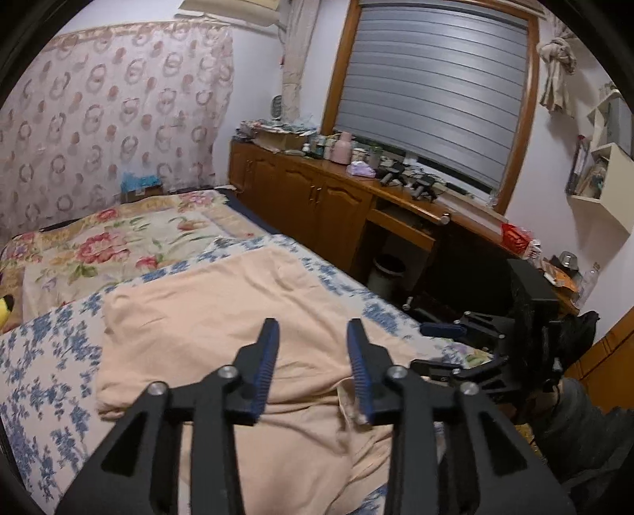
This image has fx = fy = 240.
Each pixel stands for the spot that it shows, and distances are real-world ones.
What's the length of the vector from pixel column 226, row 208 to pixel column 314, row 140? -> That's roughly 98.0 centimetres.
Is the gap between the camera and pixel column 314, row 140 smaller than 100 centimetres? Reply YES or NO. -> NO.
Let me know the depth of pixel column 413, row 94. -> Depth: 129.3 centimetres.
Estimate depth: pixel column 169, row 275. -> It's 35.0 centimetres away.
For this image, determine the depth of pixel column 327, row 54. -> 149.2 centimetres from the camera.
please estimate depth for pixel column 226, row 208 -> It's roughly 127.4 centimetres from the lens.
